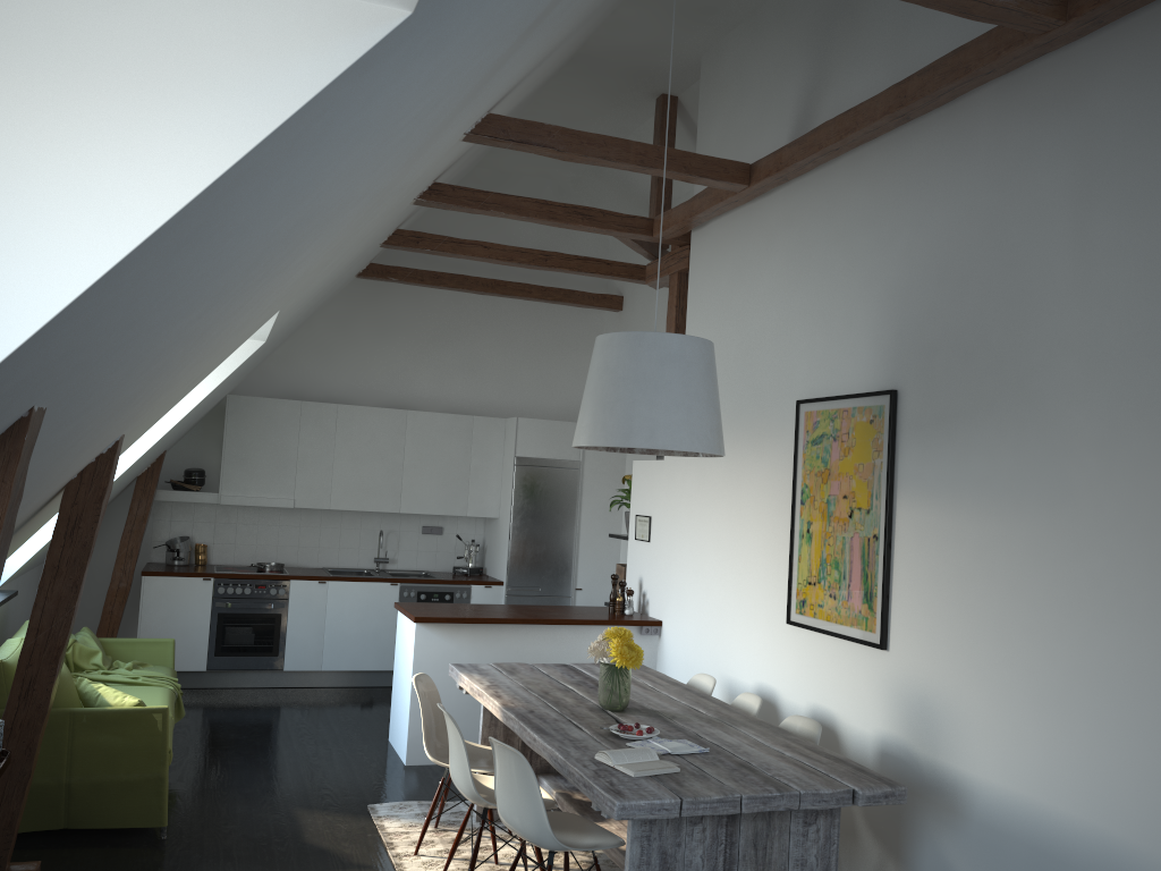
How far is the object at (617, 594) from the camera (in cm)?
705.7
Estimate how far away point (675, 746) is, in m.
3.91
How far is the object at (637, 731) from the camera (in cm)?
406.4
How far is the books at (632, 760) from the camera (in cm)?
362.7
